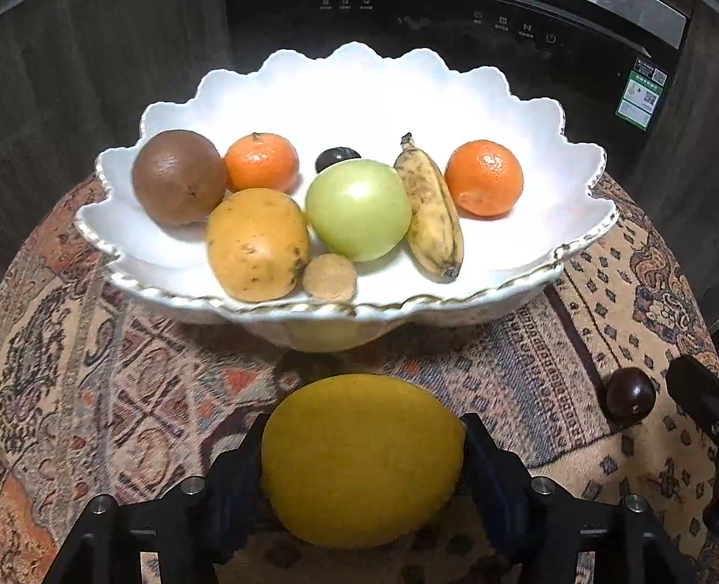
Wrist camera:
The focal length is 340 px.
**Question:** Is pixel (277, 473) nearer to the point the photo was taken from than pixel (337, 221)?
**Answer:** yes

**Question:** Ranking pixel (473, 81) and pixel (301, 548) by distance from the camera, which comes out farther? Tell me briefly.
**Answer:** Pixel (473, 81), by depth.

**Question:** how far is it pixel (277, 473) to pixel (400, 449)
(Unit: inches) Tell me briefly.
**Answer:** Roughly 1.3 inches.

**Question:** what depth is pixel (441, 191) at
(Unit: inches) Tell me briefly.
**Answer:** Looks like 6.4 inches.

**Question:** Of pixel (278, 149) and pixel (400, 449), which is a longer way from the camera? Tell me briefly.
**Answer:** Pixel (278, 149), I'd say.

